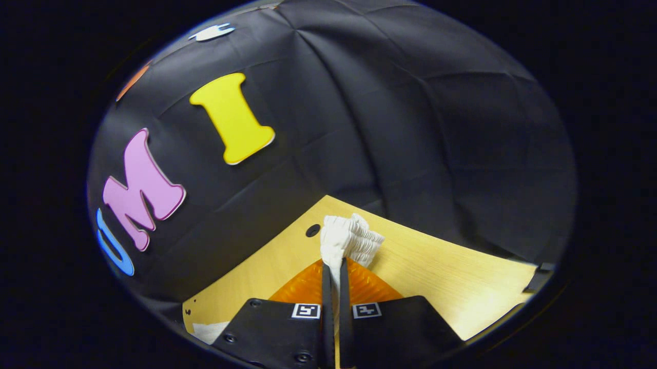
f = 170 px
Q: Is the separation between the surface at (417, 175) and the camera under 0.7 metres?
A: yep
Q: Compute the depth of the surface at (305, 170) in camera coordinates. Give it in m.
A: 0.588
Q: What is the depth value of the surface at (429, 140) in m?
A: 0.479
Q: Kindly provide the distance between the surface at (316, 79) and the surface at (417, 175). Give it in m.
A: 0.567
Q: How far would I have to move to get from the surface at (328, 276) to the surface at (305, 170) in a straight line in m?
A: 0.512
